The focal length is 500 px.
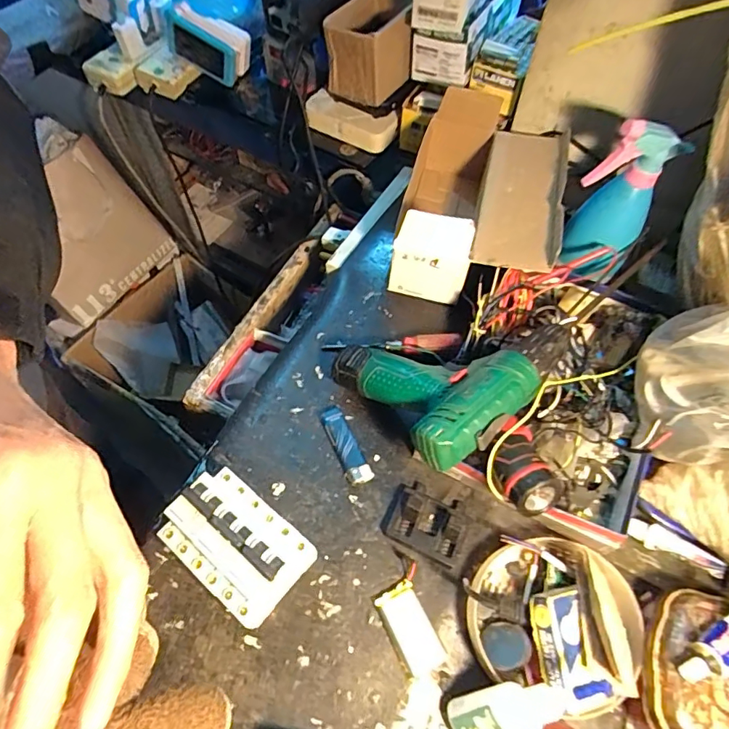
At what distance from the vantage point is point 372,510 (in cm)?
47.3

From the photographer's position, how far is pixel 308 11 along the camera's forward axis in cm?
65.6

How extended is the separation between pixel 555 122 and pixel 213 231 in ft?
2.845

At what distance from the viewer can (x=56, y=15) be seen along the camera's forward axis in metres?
0.875

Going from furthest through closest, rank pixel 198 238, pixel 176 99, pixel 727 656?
pixel 198 238
pixel 176 99
pixel 727 656

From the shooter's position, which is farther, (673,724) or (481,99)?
(481,99)

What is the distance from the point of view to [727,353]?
40.3cm

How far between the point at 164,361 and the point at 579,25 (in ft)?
3.423

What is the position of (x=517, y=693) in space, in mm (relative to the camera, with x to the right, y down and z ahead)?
(111, 240, 362)

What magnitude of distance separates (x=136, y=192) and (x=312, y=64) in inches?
24.74

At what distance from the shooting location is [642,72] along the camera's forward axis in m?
0.558

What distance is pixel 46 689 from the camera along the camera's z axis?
0.173m

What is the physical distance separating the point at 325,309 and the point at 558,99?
397 millimetres

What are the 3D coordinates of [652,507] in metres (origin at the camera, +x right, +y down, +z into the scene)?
(0.267, 0.133, 0.460)

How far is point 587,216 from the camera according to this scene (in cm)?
57.5

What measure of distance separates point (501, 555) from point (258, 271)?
0.962 m

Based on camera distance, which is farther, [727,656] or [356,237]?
[356,237]

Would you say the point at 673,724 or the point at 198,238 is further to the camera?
the point at 198,238

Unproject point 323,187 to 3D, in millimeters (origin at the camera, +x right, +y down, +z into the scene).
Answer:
(-63, -273, 768)

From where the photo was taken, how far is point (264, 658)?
409 mm

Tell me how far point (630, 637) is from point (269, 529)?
30.7 cm

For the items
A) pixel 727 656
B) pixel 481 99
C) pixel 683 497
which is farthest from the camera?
pixel 481 99

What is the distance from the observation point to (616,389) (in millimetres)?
517
